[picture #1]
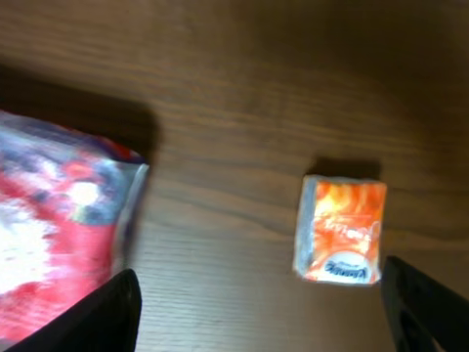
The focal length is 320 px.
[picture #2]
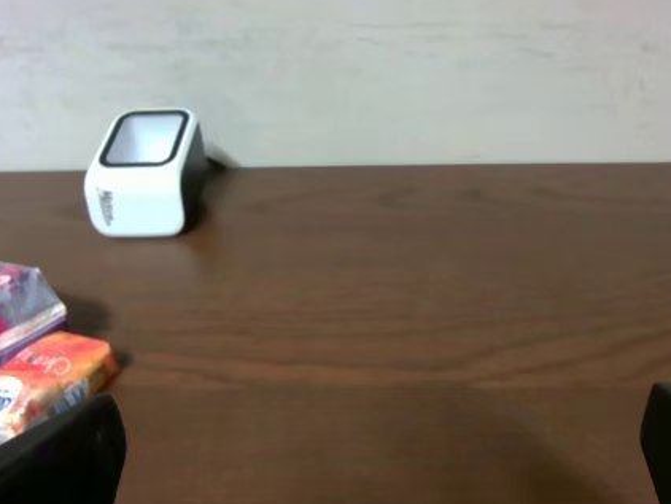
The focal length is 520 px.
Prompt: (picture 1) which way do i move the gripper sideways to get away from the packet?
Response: Left

